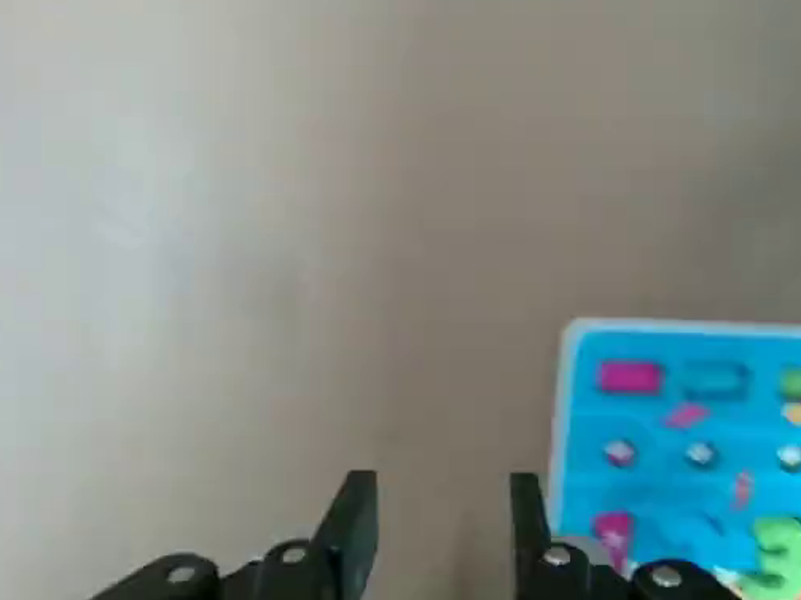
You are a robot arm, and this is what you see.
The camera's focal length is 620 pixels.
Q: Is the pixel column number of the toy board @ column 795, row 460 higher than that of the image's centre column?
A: yes
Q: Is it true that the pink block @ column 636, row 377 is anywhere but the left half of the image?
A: yes
